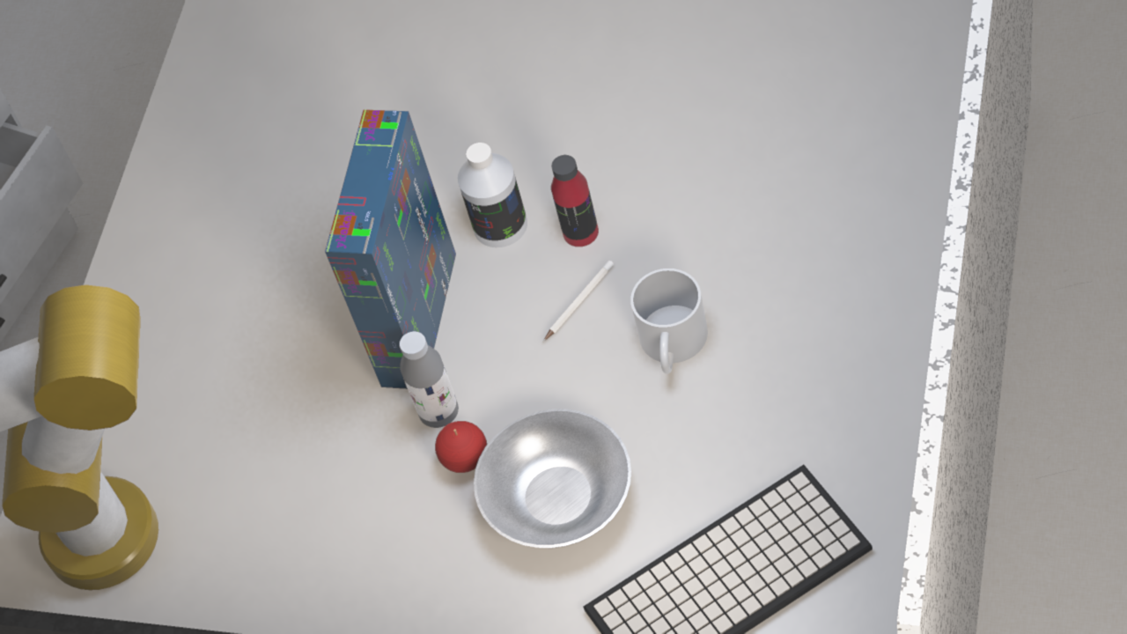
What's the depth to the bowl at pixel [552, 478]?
266 cm

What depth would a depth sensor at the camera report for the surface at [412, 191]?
266 cm

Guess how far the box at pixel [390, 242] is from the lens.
259 cm

